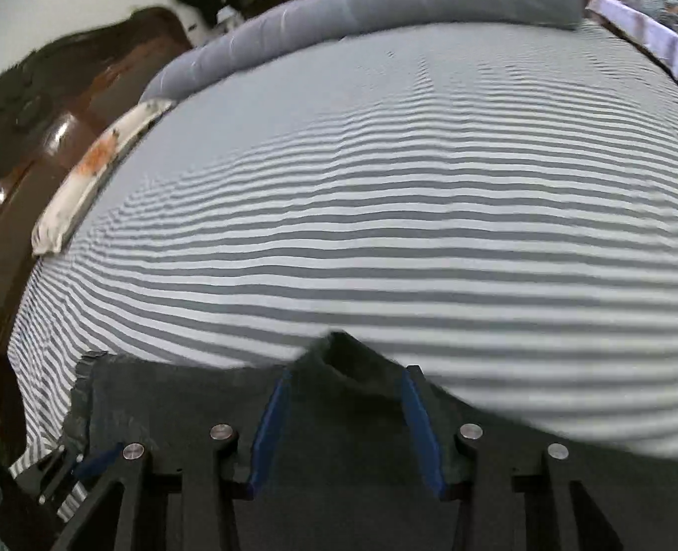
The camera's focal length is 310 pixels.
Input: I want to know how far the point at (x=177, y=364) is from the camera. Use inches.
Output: Around 9 in.
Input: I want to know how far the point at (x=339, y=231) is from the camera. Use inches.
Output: Around 10 in.
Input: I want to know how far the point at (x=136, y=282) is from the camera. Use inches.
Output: Around 13 in.
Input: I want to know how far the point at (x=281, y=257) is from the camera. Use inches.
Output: Around 10 in.
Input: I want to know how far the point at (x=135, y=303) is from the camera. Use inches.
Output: Around 12 in.
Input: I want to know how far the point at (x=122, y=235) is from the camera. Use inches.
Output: Around 17 in.
